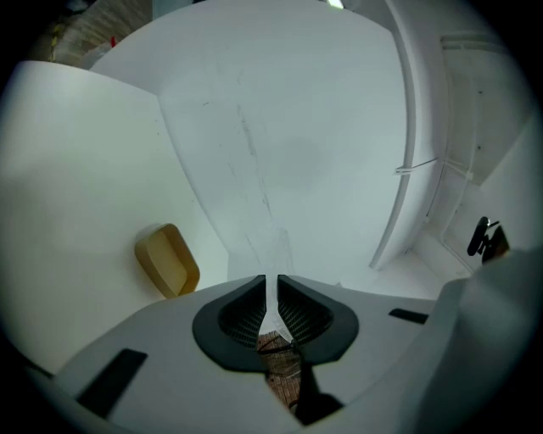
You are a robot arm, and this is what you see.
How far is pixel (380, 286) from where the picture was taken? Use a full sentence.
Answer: Looking through the camera, pixel (380, 286) is about 1.28 m away.
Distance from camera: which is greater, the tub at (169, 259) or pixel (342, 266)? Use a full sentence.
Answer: Of the tub at (169, 259) and pixel (342, 266), the more distant from the viewpoint is pixel (342, 266).
